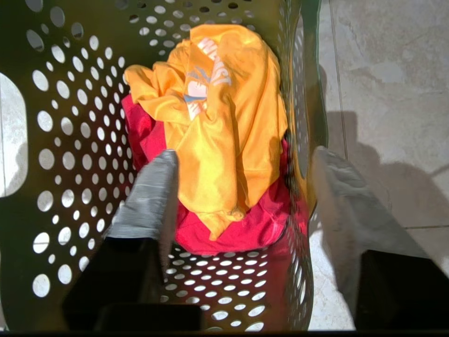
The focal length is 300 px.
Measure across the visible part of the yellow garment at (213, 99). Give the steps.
Actual size ≈ 24.8 cm
Endpoints: (186, 40), (260, 197)
Size in pixels = √((260 - 186)² + (197 - 40)²) = 174 px
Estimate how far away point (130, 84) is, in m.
0.393
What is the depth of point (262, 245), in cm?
47.1
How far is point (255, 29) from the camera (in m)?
0.429
